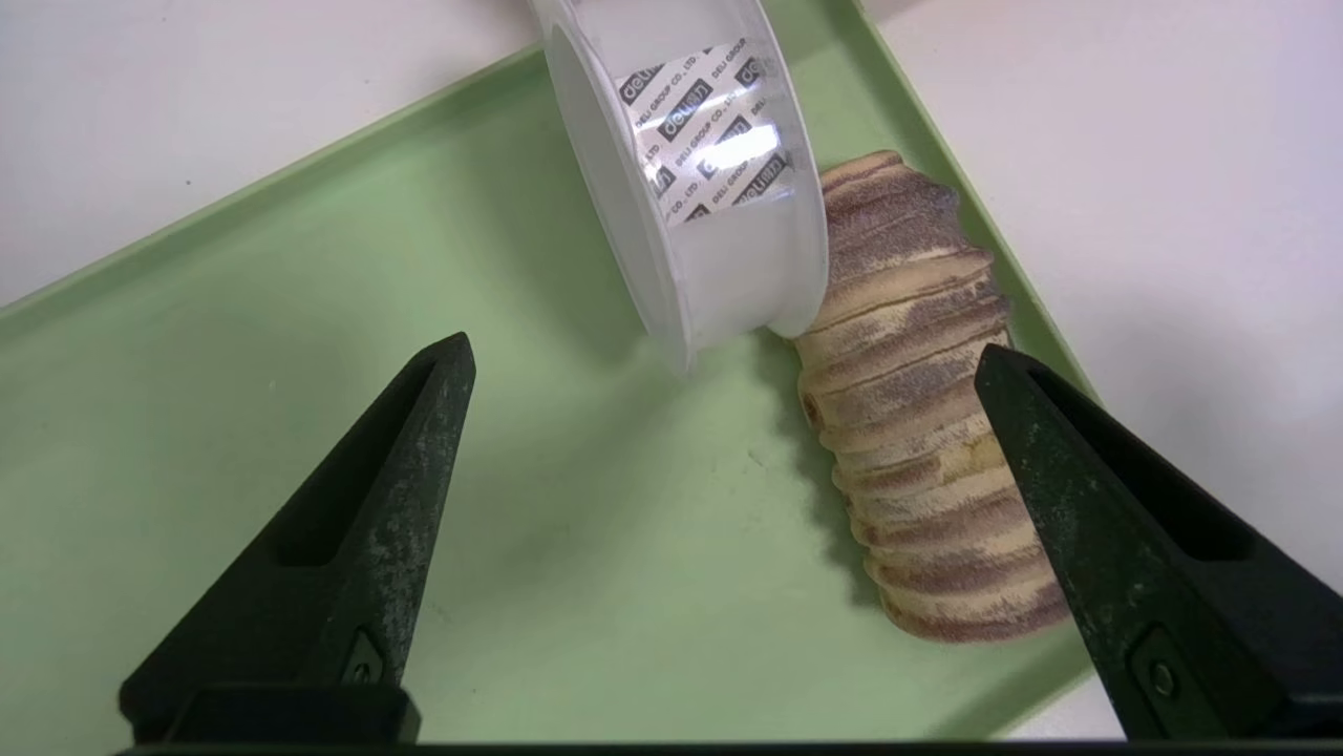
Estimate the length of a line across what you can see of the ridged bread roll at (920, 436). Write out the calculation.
True size ≈ 14.5 cm
Edge pixels: (865, 157), (961, 642)
Size in pixels = √((961 - 865)² + (642 - 157)²) = 494 px
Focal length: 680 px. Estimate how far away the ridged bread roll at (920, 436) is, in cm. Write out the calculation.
Depth = focal length × true size / size in pixels = 680 × 14.5 / 494 = 20.0 cm
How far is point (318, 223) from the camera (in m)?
0.222
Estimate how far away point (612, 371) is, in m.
0.225
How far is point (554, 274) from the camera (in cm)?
22.7
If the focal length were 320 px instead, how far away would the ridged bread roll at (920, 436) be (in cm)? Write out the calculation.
Depth = focal length × true size / size in pixels = 320 × 14.5 / 494 = 9.4 cm
